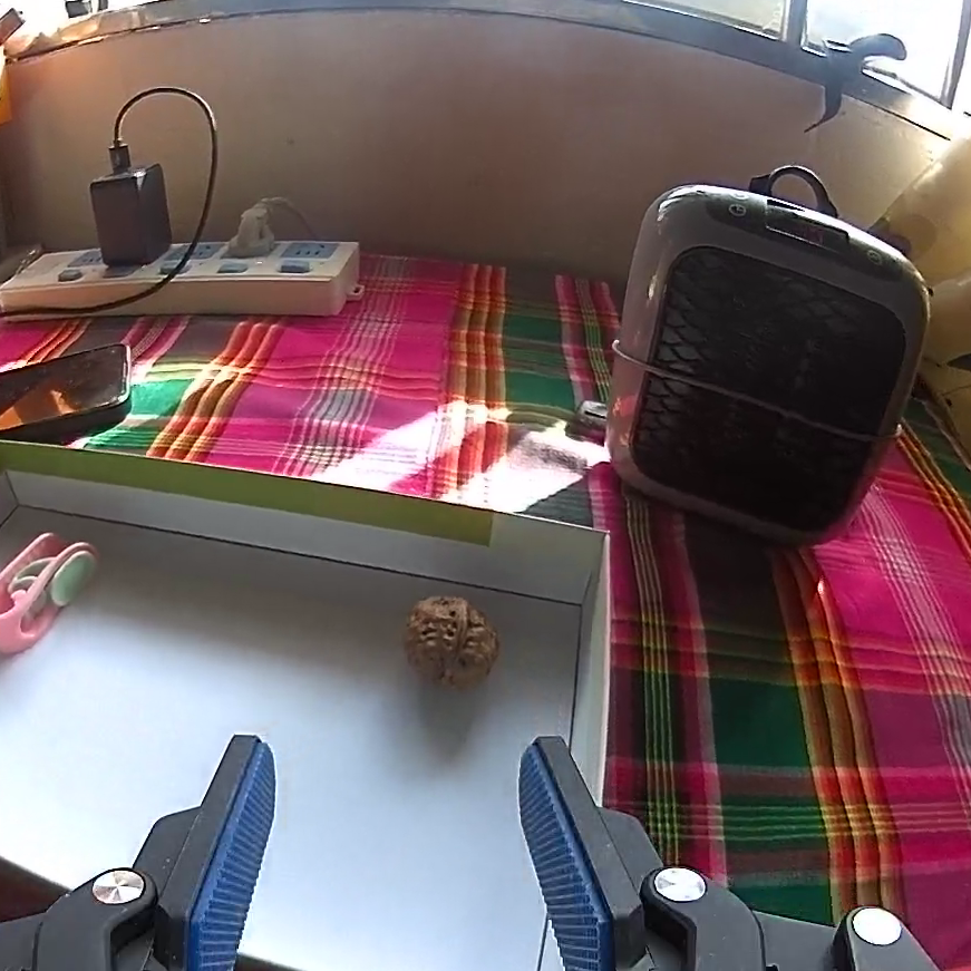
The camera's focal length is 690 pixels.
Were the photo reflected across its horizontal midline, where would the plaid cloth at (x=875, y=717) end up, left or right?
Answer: right
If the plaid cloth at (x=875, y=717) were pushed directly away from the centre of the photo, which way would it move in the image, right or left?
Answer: right
